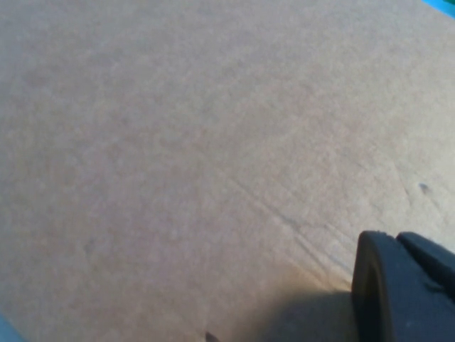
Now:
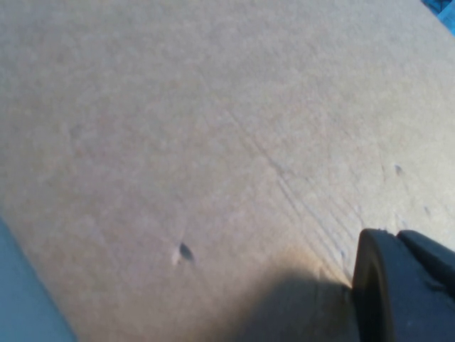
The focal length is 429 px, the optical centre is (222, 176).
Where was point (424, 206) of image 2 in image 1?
out of view
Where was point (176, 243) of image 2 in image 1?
[201, 333]
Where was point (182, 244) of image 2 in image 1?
[207, 333]
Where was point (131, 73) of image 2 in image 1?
[133, 171]
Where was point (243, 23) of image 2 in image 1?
[233, 86]
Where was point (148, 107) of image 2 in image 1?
[154, 200]
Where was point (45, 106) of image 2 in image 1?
[58, 229]
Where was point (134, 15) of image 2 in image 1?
[127, 113]
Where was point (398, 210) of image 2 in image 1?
[432, 233]
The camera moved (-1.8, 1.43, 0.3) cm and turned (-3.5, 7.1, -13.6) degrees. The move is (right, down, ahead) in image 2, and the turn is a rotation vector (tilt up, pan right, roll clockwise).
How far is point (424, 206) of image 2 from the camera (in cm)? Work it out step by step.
In image 1: out of view, so can't triangulate
Estimated depth ≈ 19.2 cm
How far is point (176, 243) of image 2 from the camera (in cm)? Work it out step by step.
In image 1: (201, 333)
Lens distortion: small
Corrected for the turn = (201, 333) rotated by (3.5, -7.1, 13.6) degrees = (115, 291)
Shift in x = 115 - 176 = -61 px
Pixels from centre = 115 - 222 = -107 px
Depth = (focal length · move right - pixels from centre · move ahead) / shift = (429 · (-1.8) - (-107) · 0.3) / (-61) = (-772.2 - (-32.1)) / (-61) = -740.1 / (-61) = 12.1 cm
